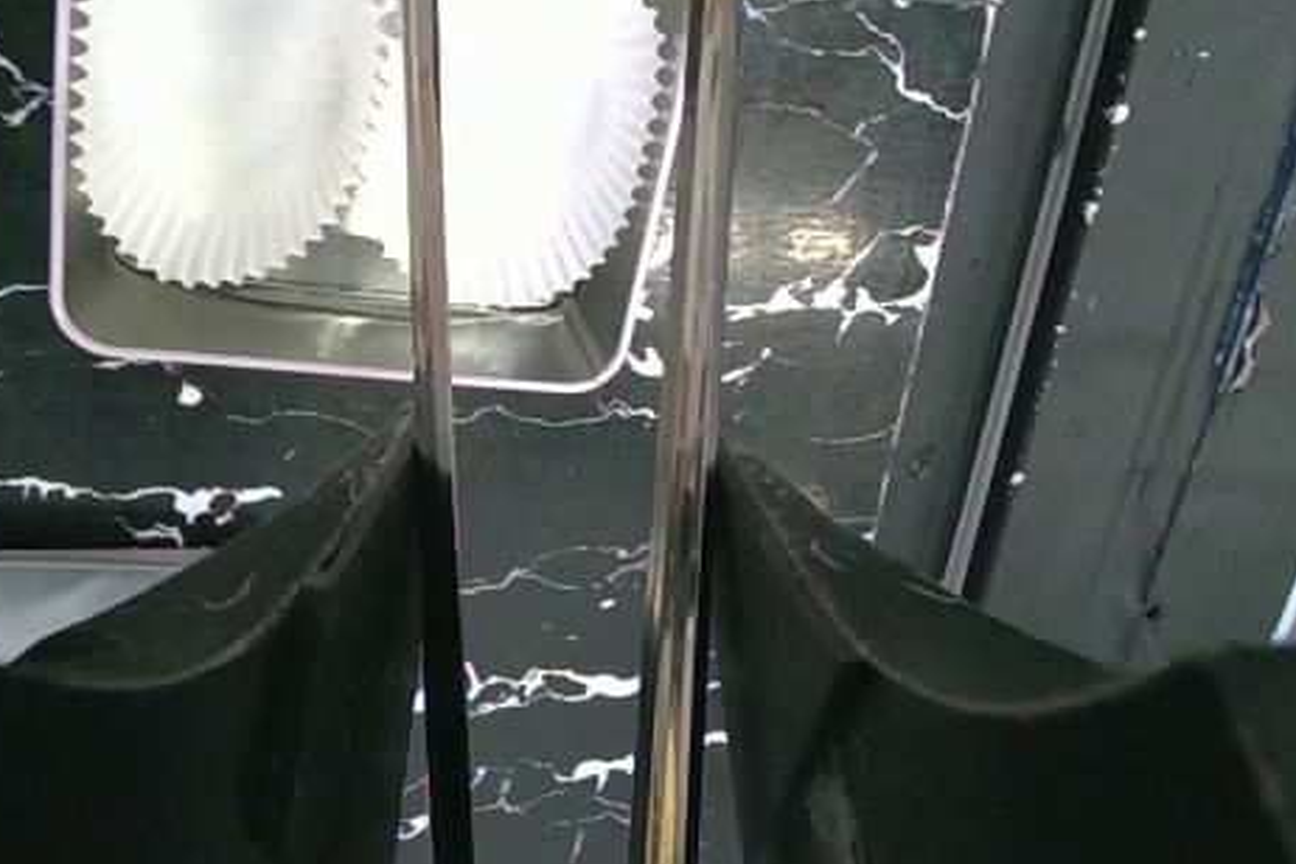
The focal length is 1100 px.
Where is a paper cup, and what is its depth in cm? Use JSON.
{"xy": [228, 65], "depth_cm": 21.4}
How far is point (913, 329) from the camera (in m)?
0.309
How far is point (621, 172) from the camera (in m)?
0.238
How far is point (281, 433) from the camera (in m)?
0.280
